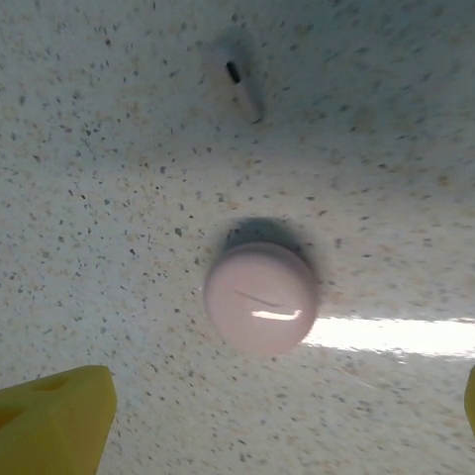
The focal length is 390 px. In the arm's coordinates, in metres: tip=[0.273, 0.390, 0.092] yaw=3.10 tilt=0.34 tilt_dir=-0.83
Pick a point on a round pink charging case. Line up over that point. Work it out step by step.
Round pink charging case: at (260, 298)
Spot straight below the gripper: (331, 283)
Error right in the image ≈ -0.026 m
Error up in the image ≈ -0.002 m
Image right, in the arm's axes = (cos(yaw), sin(yaw)) = (cos(3.10), sin(3.10)) = (-0.999, 0.042)
Image up, in the arm's axes = (-sin(yaw), cos(yaw)) = (-0.042, -0.999)
Move = error right * image right + error up * image up = -0.026 * (-0.999, 0.042) + (-0.002) * (-0.042, -0.999) = (0.026, 0.001) m
New position = tip + move = (0.273, 0.390) + (0.026, 0.001) = (0.299, 0.391) m
Length of the move = sqrt(0.026^2 + 0.001^2) = 0.026 m
Lined up before the move (within 0.02 m)? 0.026 >= 0.02, so no
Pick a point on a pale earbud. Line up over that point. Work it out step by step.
Pale earbud: at (235, 83)
Spot straight below the gripper: (331, 283)
Error right in the image ≈ -0.035 m
Error up in the image ≈ 0.080 m
Image right, in the arm's axes = (cos(yaw), sin(yaw)) = (cos(3.10), sin(3.10)) = (-0.999, 0.042)
Image up, in the arm's axes = (-sin(yaw), cos(yaw)) = (-0.042, -0.999)
Move = error right * image right + error up * image up = -0.035 * (-0.999, 0.042) + 0.080 * (-0.042, -0.999) = (0.032, -0.081) m
New position = tip + move = (0.273, 0.390) + (0.032, -0.081) = (0.305, 0.309) m
Length of the move = sqrt(0.032^2 + (-0.081)^2) = 0.087 m
Lined up before the move (within 0.02 m)? 0.087 >= 0.02, so no
